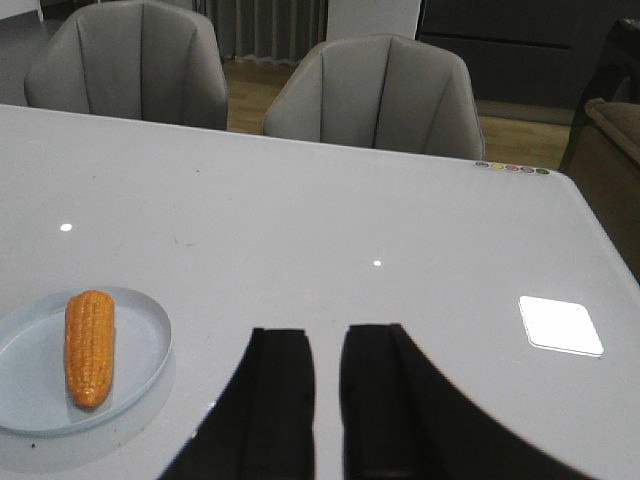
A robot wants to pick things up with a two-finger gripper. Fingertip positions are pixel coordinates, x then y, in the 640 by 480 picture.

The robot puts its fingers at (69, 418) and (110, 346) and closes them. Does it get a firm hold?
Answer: No

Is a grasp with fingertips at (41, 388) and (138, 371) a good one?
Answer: Yes

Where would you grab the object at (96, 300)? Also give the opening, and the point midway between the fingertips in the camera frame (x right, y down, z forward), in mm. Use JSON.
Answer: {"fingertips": [[56, 360], [126, 349]], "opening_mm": 63, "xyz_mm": [-221, 124, 486]}

